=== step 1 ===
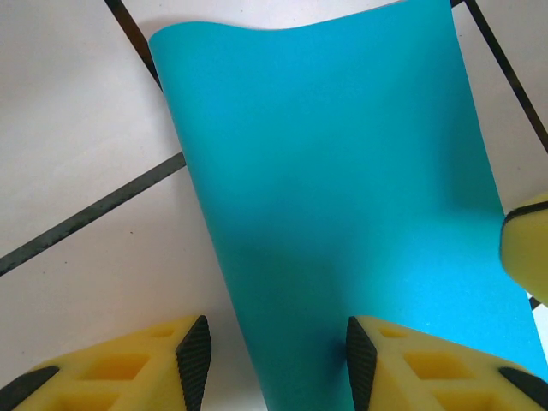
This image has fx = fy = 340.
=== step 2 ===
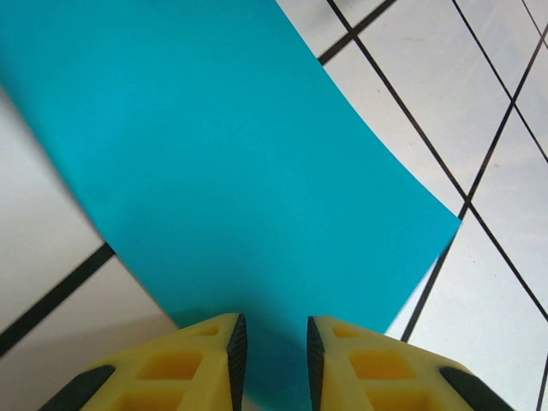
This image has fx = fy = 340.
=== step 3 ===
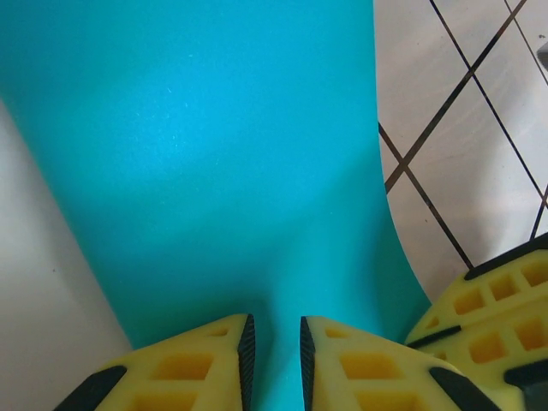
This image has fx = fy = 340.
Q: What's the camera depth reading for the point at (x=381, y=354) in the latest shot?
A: 6.9 cm
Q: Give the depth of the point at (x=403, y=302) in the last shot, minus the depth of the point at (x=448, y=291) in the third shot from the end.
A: 2.8 cm
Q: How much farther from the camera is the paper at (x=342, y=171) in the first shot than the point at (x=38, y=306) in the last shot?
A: 2.4 cm
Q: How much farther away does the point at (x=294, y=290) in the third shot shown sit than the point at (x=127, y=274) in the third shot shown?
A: 2.4 cm
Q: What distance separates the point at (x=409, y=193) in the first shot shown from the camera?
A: 10.3 cm
